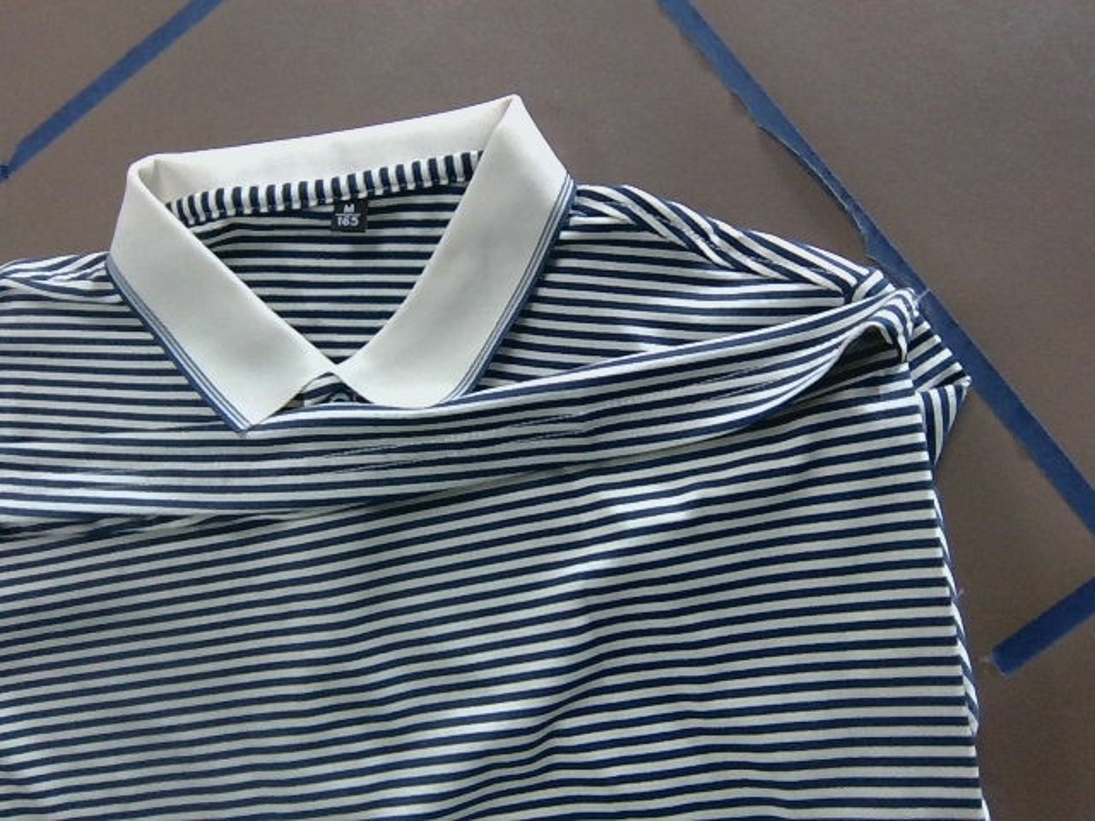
Is the collar farther from the left or right edge of the photo? Answer: Right.
Was the camera aimed too far left to have the collar centred? Answer: No.
